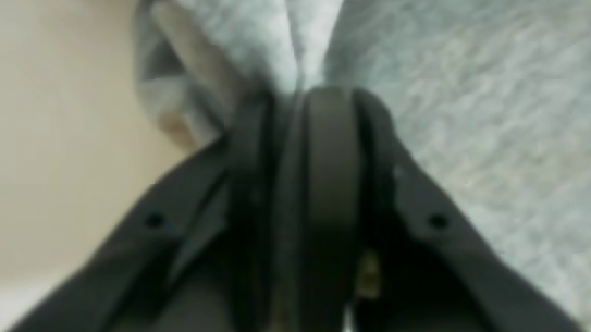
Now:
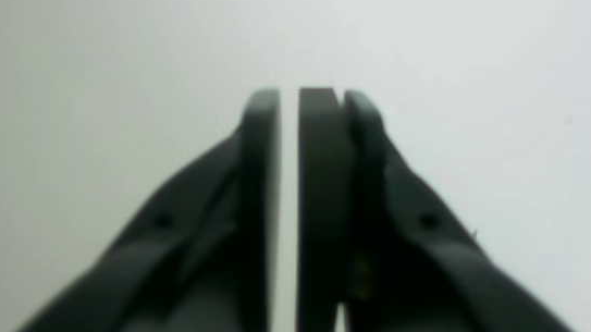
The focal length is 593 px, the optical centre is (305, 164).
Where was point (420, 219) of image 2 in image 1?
on the gripper
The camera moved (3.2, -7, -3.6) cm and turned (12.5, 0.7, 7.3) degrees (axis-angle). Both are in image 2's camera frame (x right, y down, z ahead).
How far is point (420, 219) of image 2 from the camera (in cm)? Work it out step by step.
Match in image 1: it moves with the camera, so can't triangulate
Depth: about 8.7 cm
